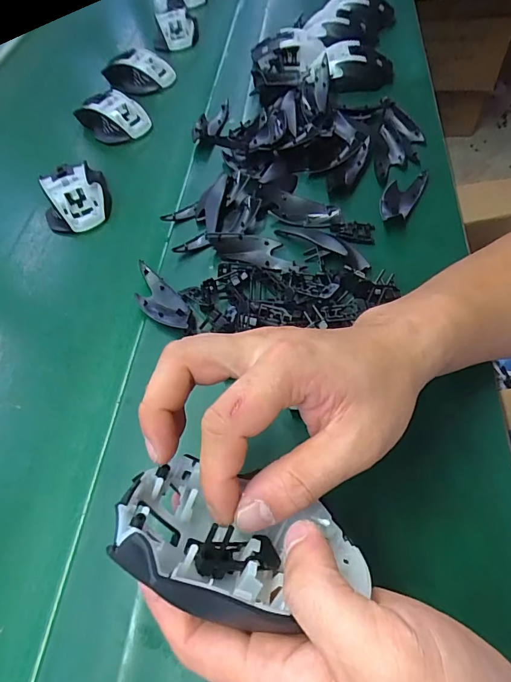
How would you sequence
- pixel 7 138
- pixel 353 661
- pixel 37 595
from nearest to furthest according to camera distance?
pixel 353 661
pixel 37 595
pixel 7 138

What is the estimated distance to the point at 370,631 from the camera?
144mm

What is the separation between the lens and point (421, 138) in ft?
1.62

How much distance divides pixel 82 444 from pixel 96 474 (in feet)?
0.09

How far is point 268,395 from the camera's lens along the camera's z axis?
19.1cm

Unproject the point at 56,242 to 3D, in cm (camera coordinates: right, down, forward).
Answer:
(-21.7, -10.8, 46.5)

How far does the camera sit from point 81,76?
3.431 feet

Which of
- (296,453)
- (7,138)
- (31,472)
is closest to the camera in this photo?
(296,453)

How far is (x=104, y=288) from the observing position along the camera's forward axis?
1.390 feet

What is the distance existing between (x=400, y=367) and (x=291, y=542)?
0.10 metres

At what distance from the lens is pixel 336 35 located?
580mm

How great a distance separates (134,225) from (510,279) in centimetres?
36.1

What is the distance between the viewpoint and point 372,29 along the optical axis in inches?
24.56

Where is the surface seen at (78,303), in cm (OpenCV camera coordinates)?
(-17.6, -3.7, 42.1)

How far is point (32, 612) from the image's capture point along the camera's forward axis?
0.919 feet

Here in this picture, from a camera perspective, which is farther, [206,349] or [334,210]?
[334,210]

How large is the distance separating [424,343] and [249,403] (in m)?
0.12

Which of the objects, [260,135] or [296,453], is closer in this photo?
[296,453]

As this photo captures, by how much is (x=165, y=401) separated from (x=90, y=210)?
34.4cm

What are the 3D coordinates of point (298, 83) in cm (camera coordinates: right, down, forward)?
(5.4, -32.8, 54.4)

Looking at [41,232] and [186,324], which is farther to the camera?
[41,232]

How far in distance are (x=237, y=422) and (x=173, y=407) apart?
3.7 centimetres

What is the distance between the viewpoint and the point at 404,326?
249 millimetres
